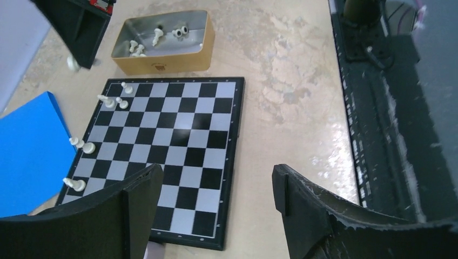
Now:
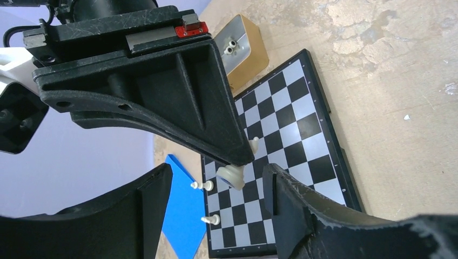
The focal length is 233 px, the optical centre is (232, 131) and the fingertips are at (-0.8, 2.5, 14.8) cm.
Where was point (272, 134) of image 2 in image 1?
[182, 130]
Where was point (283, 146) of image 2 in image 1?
[188, 145]
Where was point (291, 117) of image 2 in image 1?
[206, 125]
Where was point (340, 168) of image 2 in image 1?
[226, 183]
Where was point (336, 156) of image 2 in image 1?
[227, 173]
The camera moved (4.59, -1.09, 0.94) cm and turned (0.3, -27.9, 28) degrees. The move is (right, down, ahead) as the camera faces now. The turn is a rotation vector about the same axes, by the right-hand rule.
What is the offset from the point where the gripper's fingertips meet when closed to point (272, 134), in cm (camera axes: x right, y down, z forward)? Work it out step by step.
Match in image 1: (182, 130)
Lens distortion: small
Corrected for the turn = (182, 130) rotated by (-0.3, 27.9, -28) degrees = (299, 127)
Parallax in x = 299 - 272 = 27 px
Pixels from centre = 299 - 232 = 67 px
Depth = (focal length * move right - pixels from centre * move ahead) / parallax = (233 * 4.59 - 67 * 0.94) / 27 = (1069.47 - 62.98) / 27 = 1006.49 / 27 = 37.3 cm
Right of the camera = (x - centre x) * depth / focal length = (272 - 232) * 37.3 / 233 = 6.4 cm
Down from the camera = (y - centre y) * depth / focal length = (134 - 131) * 37.3 / 233 = 0.5 cm
Offset = (right, down, depth) - fingertips = (6.4, 0.5, 37.3) - (-0.8, 2.5, 14.8) = (7.2, -2.0, 22.5) cm
Would closing now pinch that exact spot? no
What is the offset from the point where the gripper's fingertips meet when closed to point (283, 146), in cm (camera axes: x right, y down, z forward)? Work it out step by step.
Match in image 1: (188, 145)
Lens distortion: small
Corrected for the turn = (188, 145) rotated by (-0.3, 27.9, -28) degrees = (312, 138)
Parallax in x = 312 - 283 = 29 px
Pixels from centre = 312 - 232 = 80 px
Depth = (focal length * move right - pixels from centre * move ahead) / parallax = (233 * 4.59 - 80 * 0.94) / 29 = (1069.47 - 75.2) / 29 = 994.27 / 29 = 34.3 cm
Right of the camera = (x - centre x) * depth / focal length = (283 - 232) * 34.3 / 233 = 7.5 cm
Down from the camera = (y - centre y) * depth / focal length = (146 - 131) * 34.3 / 233 = 2.2 cm
Offset = (right, down, depth) - fingertips = (7.5, 2.2, 34.3) - (-0.8, 2.5, 14.8) = (8.3, -0.3, 19.5) cm
Would closing now pinch that exact spot? no
